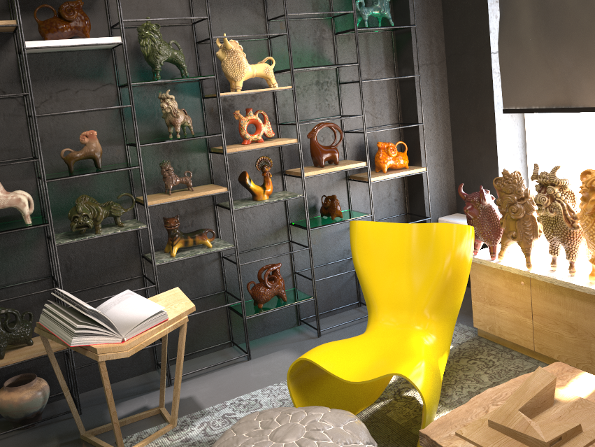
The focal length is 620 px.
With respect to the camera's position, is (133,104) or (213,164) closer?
(133,104)

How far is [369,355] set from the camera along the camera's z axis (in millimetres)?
2918

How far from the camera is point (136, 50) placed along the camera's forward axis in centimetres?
352

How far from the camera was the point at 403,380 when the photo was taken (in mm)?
3398

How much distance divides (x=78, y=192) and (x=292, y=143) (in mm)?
1285

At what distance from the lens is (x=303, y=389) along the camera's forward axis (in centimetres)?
296

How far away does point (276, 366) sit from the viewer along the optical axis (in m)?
3.76

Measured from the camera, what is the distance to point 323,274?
4.36 m

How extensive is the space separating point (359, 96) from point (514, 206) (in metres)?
1.49

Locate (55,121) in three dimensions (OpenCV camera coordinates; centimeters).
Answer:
(-133, -56, 338)

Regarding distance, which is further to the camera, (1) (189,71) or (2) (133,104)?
(1) (189,71)

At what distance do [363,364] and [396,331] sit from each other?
0.32 m

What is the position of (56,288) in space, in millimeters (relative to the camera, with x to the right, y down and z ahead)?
(-1170, 312, 3045)

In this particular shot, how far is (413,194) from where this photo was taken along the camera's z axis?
4571 millimetres

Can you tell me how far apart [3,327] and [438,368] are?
2.18m

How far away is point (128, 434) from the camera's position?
3193mm

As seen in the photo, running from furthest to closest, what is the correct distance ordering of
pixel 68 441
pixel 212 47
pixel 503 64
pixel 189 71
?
pixel 503 64, pixel 189 71, pixel 212 47, pixel 68 441

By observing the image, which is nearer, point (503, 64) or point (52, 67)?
point (52, 67)

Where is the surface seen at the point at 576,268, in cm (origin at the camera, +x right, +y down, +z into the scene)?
(146, 23, 327)

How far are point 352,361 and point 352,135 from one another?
75.7 inches

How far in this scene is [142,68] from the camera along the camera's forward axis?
355cm

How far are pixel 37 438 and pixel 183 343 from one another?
0.91 m

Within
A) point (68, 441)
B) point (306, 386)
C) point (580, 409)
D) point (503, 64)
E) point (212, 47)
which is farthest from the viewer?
point (503, 64)
